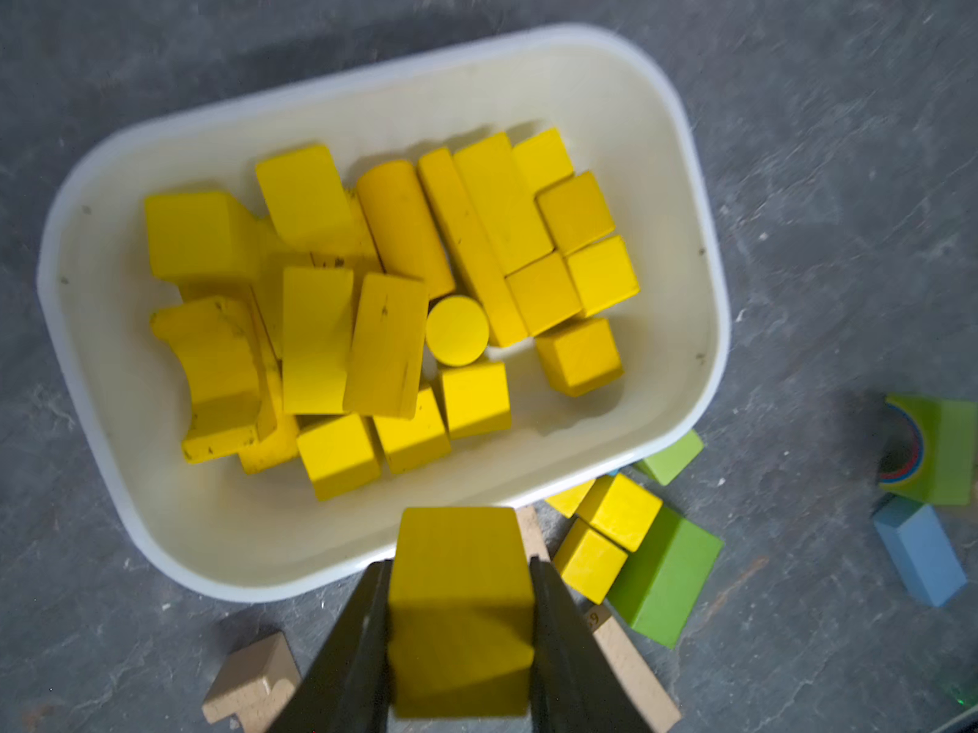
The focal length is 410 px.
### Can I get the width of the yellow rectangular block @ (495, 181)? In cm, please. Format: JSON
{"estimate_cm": 2.7}

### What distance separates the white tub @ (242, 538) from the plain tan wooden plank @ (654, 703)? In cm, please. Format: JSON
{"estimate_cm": 23.9}

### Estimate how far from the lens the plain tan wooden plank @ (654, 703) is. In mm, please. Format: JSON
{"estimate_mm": 231}

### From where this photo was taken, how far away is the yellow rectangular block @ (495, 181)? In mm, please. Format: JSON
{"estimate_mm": 191}

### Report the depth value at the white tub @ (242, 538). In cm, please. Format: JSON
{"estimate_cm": 16.7}

